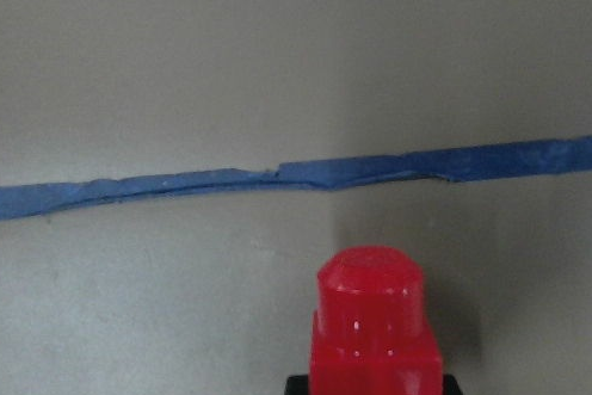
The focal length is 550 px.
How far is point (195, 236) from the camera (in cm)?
16.1
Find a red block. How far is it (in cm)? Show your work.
Location: (376, 358)
Opposite edges: (310, 371), (442, 371)
Apparent span = 442 - 310 = 132 px
True span ≈ 3.1 cm
Distance = focal length · true span / apparent span = 550 · 3.1 / 132 = 12.9 cm
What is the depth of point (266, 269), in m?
0.163
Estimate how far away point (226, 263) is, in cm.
16.3
